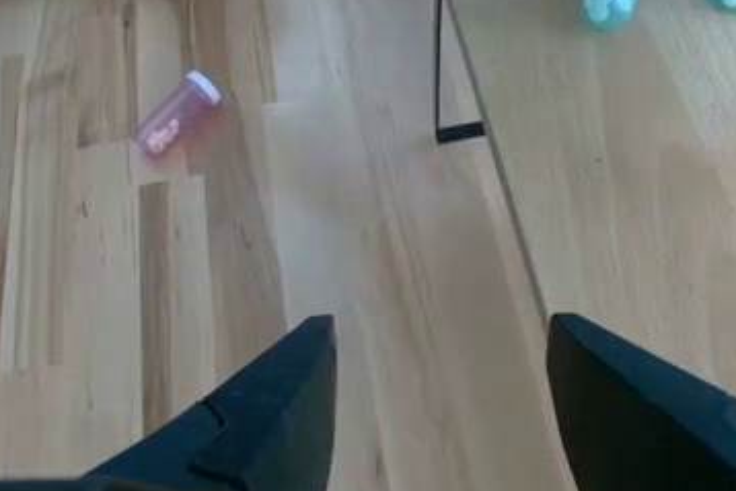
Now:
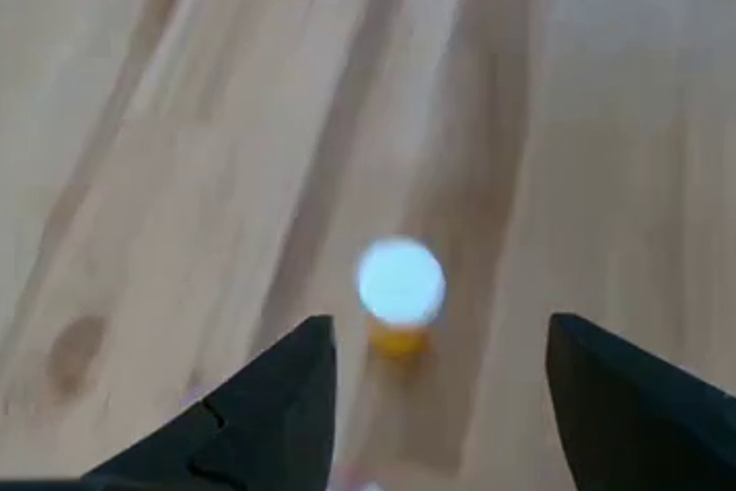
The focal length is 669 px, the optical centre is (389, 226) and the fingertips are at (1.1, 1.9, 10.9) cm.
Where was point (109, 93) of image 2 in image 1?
out of view
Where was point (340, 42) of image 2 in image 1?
[133, 262]
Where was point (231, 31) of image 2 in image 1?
[51, 286]
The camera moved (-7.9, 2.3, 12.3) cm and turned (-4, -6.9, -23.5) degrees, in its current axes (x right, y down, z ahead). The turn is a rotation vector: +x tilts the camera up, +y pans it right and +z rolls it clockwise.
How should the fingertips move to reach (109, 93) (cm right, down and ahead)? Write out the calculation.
Match in image 1: out of view, so can't triangulate
Depth by eye ≈ 30.1 cm
Right of the camera = (x − centre x) × depth ÷ focal length = (109 − 389) × 30.1 ÷ 669 = -12.6 cm
Down from the camera = (y − centre y) × depth ÷ focal length = (93 − 226) × 30.1 ÷ 669 = -6.0 cm
Offset = (right, down, depth) − fingertips = (-12.6, -6.0, 30.1) − (1.1, 1.9, 10.9) = (-13.7, -7.9, 19.2) cm
Between the fingers? no
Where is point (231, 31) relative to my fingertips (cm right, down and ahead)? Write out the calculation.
Match in image 1: (51, 286)
Lens distortion: small
Without the rotation = (51, 286) rotated by (4, 6.9, 23.5) degrees = (157, 121)
Disparity in y = 121 − 31 = 90 px
Pixels from centre = 121 − 226 = -105 px
Depth = (focal length × move down − pixels from centre × move ahead) ÷ disparity = (669 × 2.3 − (-105) × 12.3) ÷ 90 = (1538.7 − (-1291.5)) ÷ 90 = 2830.2 ÷ 90 = 31.4 cm
Right of the camera = (x − centre x) × depth ÷ focal length = (231 − 389) × 31.4 ÷ 669 = -7.4 cm
Down from the camera = (y − centre y) × depth ÷ focal length = (31 − 226) × 31.4 ÷ 669 = -9.2 cm
Offset = (right, down, depth) − fingertips = (-7.4, -9.2, 31.4) − (1.1, 1.9, 10.9) = (-8.5, -11.1, 20.5) cm
Between the fingers? no
